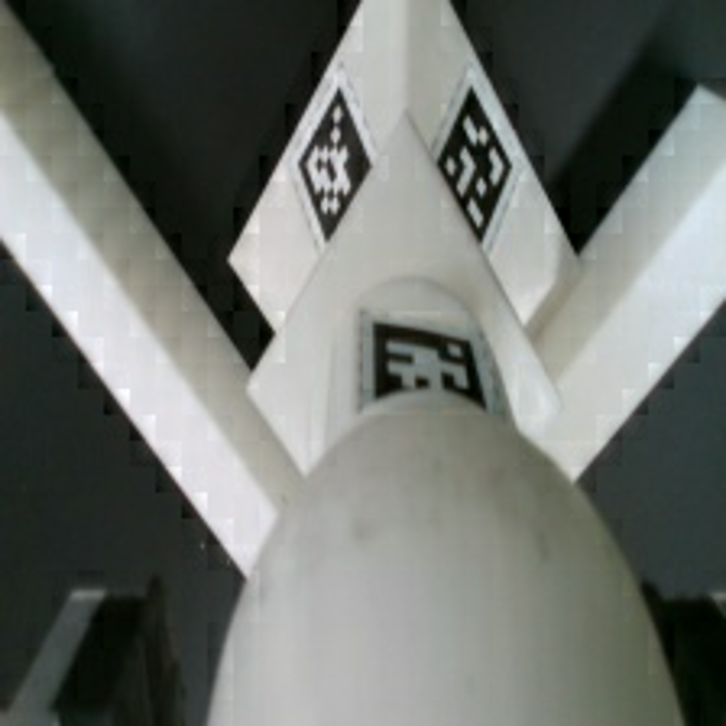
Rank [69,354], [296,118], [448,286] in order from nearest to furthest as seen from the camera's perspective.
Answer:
[448,286], [296,118], [69,354]

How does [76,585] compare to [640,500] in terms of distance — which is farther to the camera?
[76,585]

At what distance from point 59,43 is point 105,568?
0.12m

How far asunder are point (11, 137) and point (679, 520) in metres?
0.24

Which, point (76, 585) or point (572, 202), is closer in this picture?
point (572, 202)

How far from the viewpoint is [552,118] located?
6.64 inches

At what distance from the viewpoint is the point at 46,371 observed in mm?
204

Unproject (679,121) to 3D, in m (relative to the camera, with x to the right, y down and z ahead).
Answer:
(0.099, -0.042, 0.164)

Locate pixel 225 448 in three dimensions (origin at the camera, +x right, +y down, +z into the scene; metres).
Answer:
(-0.048, 0.017, 0.171)

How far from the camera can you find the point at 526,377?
12.2cm

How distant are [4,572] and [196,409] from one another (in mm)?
132

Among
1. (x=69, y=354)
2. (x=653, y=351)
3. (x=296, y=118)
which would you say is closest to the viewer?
(x=653, y=351)

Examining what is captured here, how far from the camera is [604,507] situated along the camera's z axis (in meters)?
0.20

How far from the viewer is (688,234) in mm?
144

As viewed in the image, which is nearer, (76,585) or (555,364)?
(555,364)

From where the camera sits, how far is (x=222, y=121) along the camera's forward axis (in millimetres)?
175

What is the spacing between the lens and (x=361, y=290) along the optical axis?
0.12 metres

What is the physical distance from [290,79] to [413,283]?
3.33 inches

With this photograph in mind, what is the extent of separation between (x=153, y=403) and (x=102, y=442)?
5.8 cm

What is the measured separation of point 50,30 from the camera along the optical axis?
0.17 meters

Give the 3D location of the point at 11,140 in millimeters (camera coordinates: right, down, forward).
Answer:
(-105, -36, 151)

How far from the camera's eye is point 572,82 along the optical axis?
166 mm

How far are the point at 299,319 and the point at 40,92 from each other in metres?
0.11
